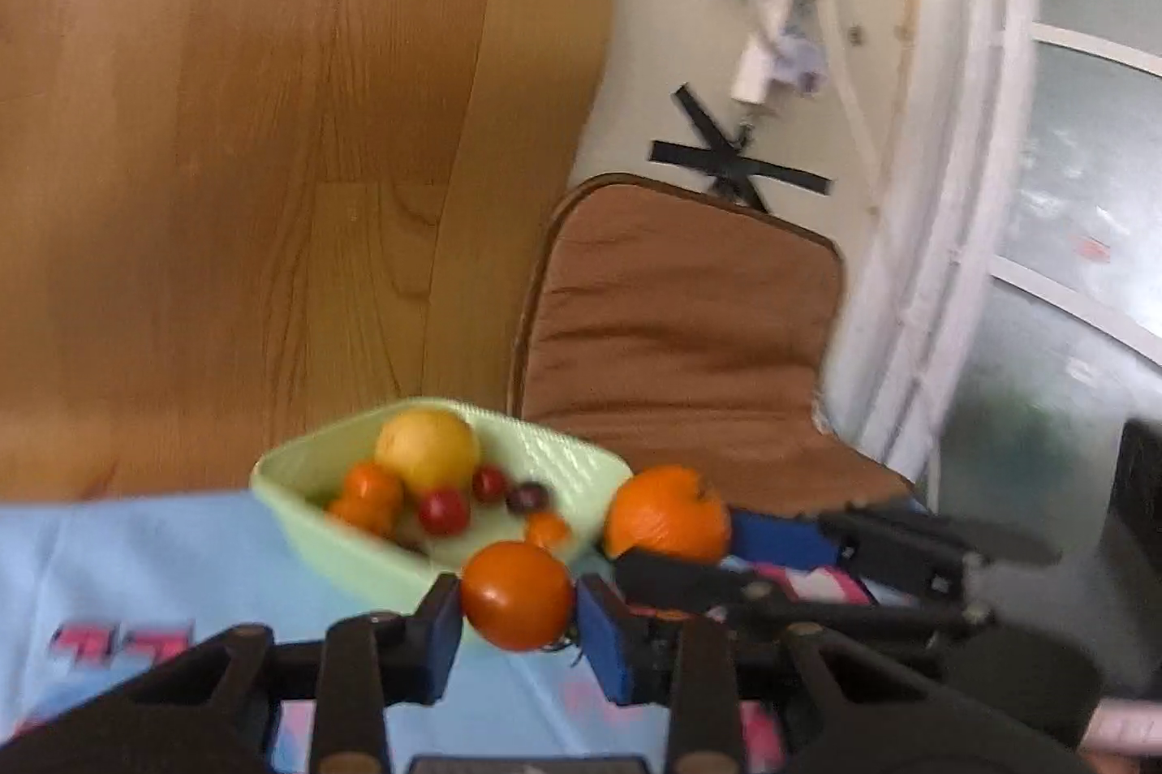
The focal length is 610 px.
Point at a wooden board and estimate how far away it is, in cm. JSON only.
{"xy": [213, 174], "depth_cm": 29.9}
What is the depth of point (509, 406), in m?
0.476
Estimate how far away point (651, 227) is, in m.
0.445
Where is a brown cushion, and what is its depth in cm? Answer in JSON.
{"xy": [677, 324], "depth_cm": 49.5}
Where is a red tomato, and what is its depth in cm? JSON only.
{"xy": [442, 511], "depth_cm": 34.5}
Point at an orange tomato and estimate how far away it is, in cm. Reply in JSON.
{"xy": [519, 599], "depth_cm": 13.9}
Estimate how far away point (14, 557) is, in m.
0.252
